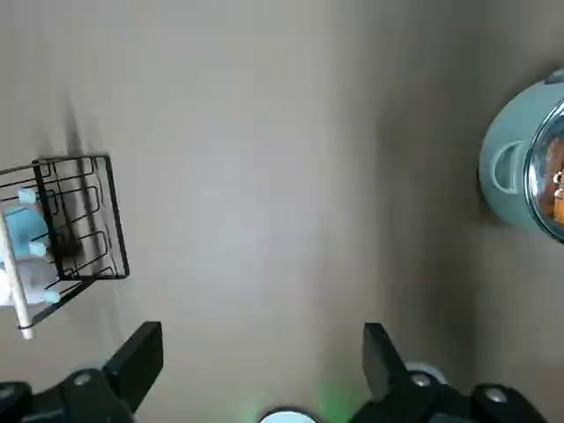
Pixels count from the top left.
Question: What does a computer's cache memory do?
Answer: It keeps frequently used data close to the processor so it can be reached quickly.

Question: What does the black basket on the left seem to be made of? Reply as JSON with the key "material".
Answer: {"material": "metal"}

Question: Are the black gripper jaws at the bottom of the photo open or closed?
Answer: They are open

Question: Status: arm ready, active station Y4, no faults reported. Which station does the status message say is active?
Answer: The active station is Y4.

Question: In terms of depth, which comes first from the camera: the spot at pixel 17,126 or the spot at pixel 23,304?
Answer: Pretty sure it's the spot at pixel 23,304.

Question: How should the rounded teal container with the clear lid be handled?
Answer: Keep it level and upright

